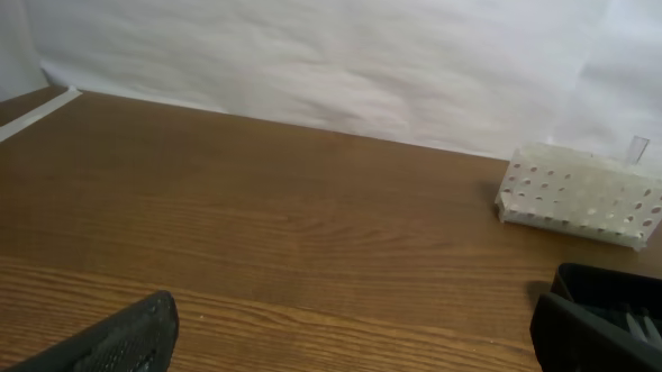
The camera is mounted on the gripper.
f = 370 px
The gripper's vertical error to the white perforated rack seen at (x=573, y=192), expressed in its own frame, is 5.5 in down.
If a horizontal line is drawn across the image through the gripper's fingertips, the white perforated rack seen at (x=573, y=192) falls above it.
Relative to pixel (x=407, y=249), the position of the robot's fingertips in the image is lower.
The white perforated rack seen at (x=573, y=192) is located 17.7 in from the end effector's fingertips.
